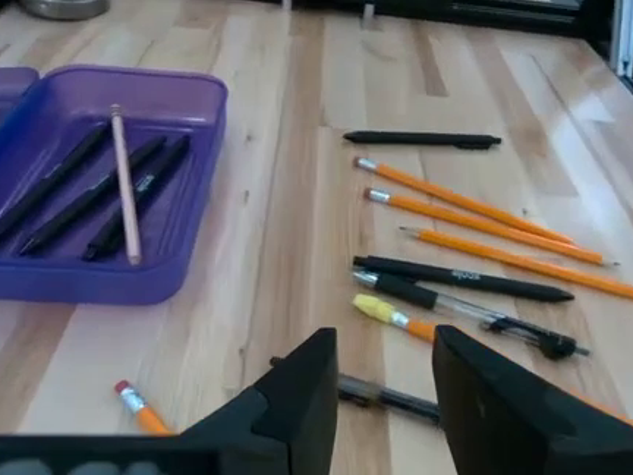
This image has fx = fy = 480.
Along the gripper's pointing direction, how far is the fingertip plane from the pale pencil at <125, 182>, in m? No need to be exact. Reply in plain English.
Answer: In the gripper's forward direction, the gap from the tips to the pale pencil at <125, 182> measures 0.22 metres.
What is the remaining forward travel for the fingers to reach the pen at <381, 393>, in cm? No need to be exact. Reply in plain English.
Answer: Depth-wise, along the approach, the pen at <381, 393> lies in front of the fingers by 11 centimetres.
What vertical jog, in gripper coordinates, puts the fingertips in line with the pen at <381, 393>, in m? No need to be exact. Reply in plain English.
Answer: The up/down move of the end effector in its own frame that lines it up with the pen at <381, 393> is 0.09 metres down.
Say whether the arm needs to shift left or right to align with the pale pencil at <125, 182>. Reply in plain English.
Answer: Relative to my fingers, the pale pencil at <125, 182> is on my left.
